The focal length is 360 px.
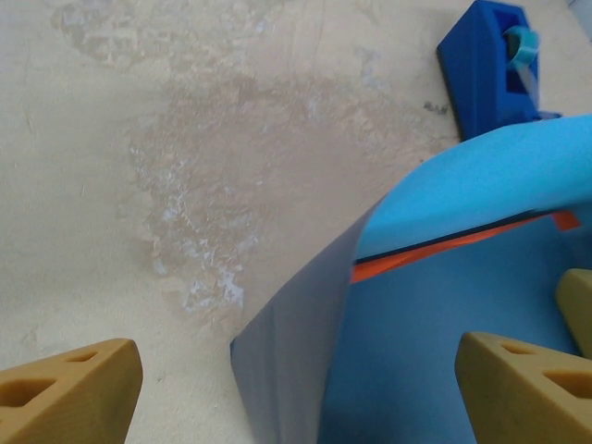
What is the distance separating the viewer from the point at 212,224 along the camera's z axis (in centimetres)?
26.9

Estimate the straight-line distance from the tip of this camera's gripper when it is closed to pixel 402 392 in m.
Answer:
0.05

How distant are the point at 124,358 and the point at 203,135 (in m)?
0.23

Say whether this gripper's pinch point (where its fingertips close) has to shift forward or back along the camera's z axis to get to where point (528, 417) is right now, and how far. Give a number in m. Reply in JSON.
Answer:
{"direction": "back", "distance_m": 0.027}

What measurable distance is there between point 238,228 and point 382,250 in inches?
6.41

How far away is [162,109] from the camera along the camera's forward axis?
29.2 centimetres

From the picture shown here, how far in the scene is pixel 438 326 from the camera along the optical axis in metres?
0.13

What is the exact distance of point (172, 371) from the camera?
0.23 m

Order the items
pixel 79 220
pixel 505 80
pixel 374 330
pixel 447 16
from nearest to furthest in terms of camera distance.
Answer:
1. pixel 374 330
2. pixel 79 220
3. pixel 505 80
4. pixel 447 16

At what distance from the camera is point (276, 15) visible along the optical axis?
1.191 feet

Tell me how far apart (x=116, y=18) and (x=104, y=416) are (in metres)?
0.34

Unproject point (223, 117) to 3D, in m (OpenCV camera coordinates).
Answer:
(-0.058, -0.086, 0.305)

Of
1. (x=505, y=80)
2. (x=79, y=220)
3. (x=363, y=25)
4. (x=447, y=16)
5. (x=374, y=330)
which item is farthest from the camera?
(x=447, y=16)

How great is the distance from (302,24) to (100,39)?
19.2 cm

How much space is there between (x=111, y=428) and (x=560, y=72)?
0.59 m

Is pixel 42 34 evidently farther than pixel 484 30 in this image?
No

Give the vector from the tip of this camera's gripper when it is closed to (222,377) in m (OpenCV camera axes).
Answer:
(-0.046, 0.069, 0.141)

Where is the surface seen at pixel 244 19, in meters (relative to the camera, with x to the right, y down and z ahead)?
(-0.047, -0.195, 0.350)

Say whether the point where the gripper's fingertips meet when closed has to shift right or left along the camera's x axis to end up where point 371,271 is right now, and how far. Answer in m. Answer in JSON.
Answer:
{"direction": "right", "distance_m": 0.028}

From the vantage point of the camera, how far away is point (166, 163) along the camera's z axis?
0.908 feet

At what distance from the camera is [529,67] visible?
33.9 centimetres

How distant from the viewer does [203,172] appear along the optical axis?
0.28 m

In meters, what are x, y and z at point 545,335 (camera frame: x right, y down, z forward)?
(0.095, 0.043, 0.134)

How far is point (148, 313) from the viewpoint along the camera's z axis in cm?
23.7

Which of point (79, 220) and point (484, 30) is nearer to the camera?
point (79, 220)

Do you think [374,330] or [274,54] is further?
[274,54]

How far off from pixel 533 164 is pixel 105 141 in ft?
0.89
